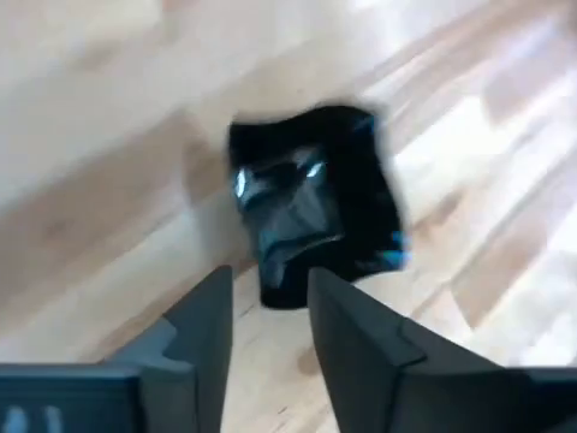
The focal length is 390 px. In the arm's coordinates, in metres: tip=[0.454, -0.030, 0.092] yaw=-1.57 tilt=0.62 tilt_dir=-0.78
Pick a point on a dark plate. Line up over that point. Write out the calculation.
Dark plate: at (317, 199)
Spot straight below the gripper: (193, 274)
Gap right in the image ~ 0.048 m
Gap up in the image ~ 0.033 m
Image right, in the arm's axes = (cos(yaw), sin(yaw)) = (cos(-1.57), sin(-1.57)) = (0.001, -1.000)
Image up, in the arm's axes = (-sin(yaw), cos(yaw)) = (1.000, 0.001)
Move = gap right * image right + gap up * image up = 0.048 * (0.001, -1.000) + 0.033 * (1.000, 0.001) = (0.033, -0.048) m
Goal = tip + move = (0.454, -0.030) + (0.033, -0.048) = (0.487, -0.078) m
Length of the move = sqrt(0.033**2 + (-0.048)**2) = 0.058 m
Already lined up (within 0.02 m)? 0.058 >= 0.02, so no
